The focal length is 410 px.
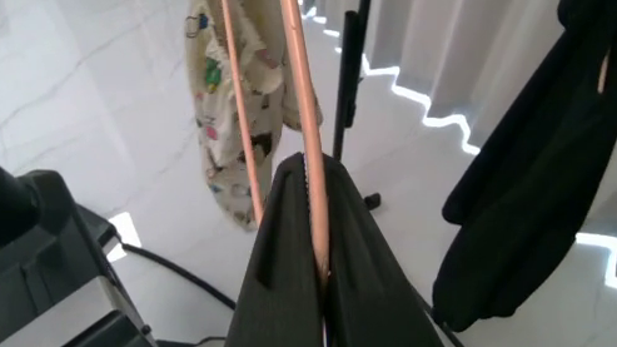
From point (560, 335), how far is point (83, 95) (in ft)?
6.278

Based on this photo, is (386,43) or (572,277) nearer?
(572,277)

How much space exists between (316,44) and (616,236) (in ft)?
4.470

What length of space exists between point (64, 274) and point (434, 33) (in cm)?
152.7

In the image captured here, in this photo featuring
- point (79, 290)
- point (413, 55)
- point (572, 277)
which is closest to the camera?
point (79, 290)

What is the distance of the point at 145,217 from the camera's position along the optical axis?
1.336 meters

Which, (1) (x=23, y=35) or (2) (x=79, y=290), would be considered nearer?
(2) (x=79, y=290)

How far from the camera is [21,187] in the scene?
49.4 centimetres

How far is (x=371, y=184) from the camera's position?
1455 mm

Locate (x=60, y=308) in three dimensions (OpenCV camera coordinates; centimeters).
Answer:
(-28.3, 15.5, 43.8)

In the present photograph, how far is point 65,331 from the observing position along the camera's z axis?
42.2 centimetres

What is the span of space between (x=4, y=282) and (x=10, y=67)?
1.810 m

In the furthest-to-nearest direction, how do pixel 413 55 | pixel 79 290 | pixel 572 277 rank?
pixel 413 55, pixel 572 277, pixel 79 290

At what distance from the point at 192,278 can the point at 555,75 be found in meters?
1.042

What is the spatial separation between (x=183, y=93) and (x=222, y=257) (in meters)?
0.795

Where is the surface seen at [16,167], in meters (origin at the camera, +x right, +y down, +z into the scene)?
(-1.110, -0.024, 1.448)

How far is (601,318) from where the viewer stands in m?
1.185

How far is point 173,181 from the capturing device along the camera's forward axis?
4.692 feet

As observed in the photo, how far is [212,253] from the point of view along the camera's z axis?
127.0 cm

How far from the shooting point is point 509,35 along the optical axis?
1403 millimetres

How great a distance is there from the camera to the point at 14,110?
5.329 feet

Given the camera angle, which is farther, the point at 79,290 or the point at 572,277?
the point at 572,277

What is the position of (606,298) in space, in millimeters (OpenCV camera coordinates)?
(844, 357, 1215)
